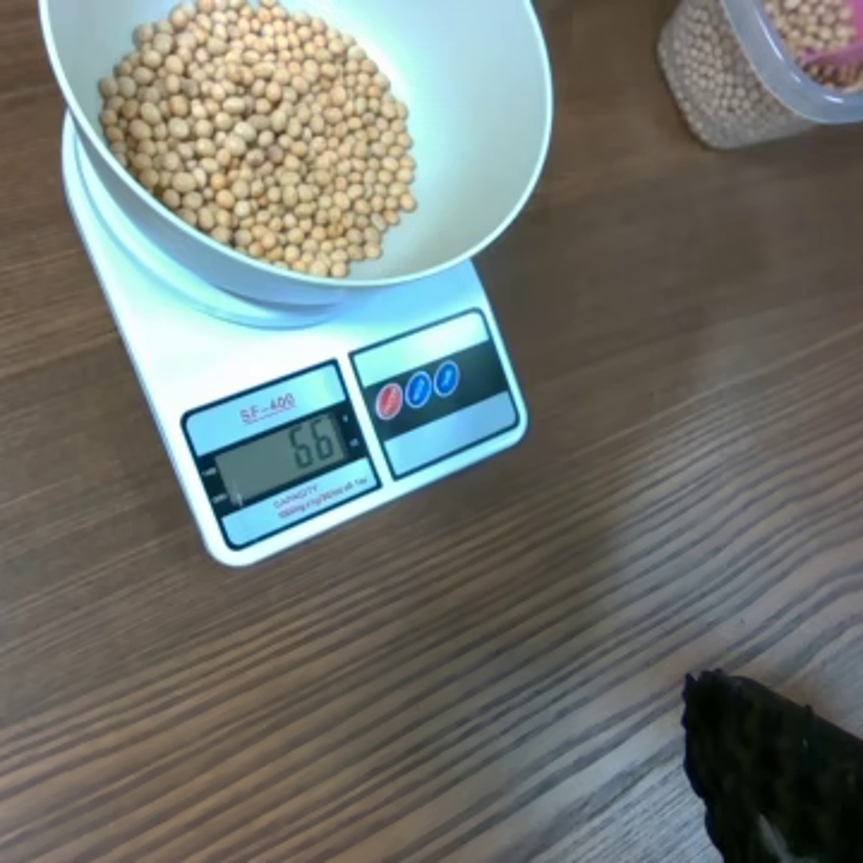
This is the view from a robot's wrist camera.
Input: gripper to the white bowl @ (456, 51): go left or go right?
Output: Right for the white bowl @ (456, 51).
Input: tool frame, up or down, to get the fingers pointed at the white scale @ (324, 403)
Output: It's down.
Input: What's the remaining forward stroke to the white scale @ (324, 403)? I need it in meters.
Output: 0.21 meters.
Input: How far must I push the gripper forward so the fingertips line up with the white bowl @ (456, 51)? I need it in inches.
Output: That'd be 10 inches.
